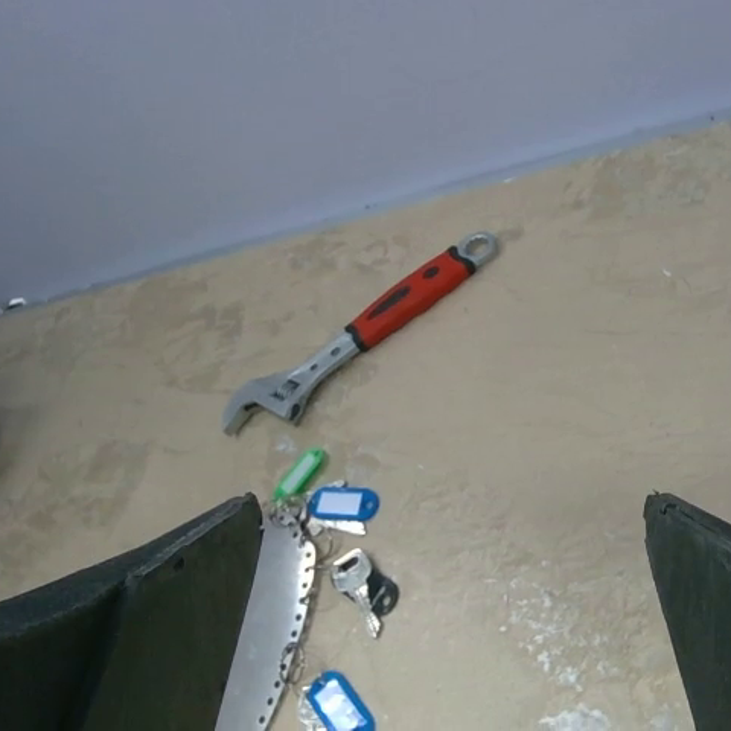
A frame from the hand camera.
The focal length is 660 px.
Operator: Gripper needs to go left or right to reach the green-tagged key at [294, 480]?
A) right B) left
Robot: B)
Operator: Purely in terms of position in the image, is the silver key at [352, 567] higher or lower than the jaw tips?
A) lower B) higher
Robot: A)
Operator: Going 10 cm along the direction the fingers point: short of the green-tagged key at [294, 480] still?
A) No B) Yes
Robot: B)
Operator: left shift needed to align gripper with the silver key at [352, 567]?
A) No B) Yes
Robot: B)
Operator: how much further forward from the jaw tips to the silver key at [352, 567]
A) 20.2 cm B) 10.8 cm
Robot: B)
